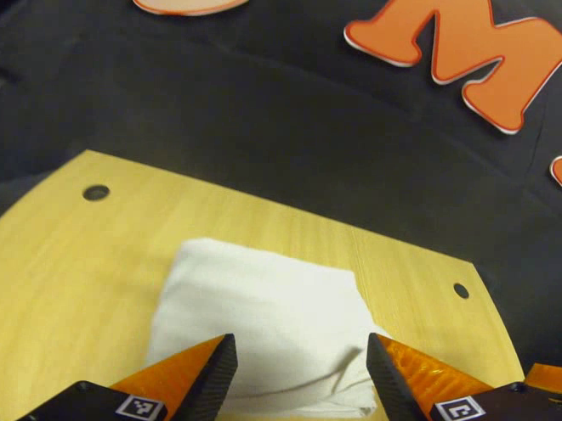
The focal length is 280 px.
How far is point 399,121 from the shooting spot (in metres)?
0.413

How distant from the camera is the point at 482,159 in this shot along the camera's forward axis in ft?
1.391

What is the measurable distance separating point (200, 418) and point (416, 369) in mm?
96

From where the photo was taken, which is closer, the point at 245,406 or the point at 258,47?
the point at 245,406

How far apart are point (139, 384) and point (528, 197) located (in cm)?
76.4

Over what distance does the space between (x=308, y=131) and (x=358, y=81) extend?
0.448 ft

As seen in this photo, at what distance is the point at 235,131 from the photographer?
47.8 cm

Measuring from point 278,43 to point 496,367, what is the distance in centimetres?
82.7

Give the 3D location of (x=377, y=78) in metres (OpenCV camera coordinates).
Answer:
(0.146, -0.240, 0.362)

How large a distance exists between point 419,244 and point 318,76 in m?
0.529

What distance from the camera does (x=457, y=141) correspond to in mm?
411

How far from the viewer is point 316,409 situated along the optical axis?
0.775ft

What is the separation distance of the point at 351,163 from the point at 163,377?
0.486m

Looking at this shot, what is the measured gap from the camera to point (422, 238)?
2.045ft

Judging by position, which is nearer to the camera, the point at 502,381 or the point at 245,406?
the point at 245,406

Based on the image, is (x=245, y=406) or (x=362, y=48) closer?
(x=245, y=406)

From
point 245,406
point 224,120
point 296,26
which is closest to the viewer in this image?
point 245,406

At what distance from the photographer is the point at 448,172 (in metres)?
0.469

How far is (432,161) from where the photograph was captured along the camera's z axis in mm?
459

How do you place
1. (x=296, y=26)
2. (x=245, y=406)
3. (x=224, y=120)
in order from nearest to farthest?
1. (x=245, y=406)
2. (x=296, y=26)
3. (x=224, y=120)

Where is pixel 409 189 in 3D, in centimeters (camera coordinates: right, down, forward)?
(26.6, -5.3, 52.1)

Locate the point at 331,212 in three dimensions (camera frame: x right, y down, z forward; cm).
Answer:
(11.2, 0.5, 59.9)

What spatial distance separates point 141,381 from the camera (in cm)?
8.1
